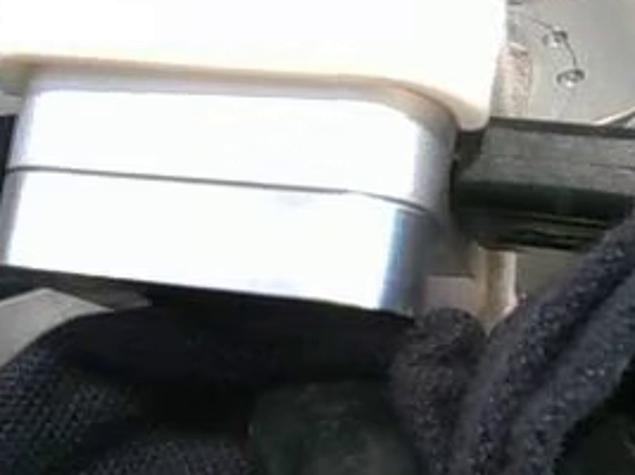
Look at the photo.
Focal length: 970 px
What is the depth value of the point at [586, 407]?
around 2.5 inches
Hey, which is nearer the camera, the point at [48, 131] or the point at [555, 309]?
the point at [555, 309]
I want to know how far the point at [120, 165] is from the camera.
around 3.5 inches
Taking 1.9 inches as the threshold, is the point at [203, 214] beyond it from the camera? (yes/no)
yes
Estimate how far from the lens the point at [500, 438] is.
around 2.5 inches
distance camera the point at [334, 445]
around 2.9 inches
Please give distance of the point at [48, 131] from the point at [120, 165].
around 0.3 inches
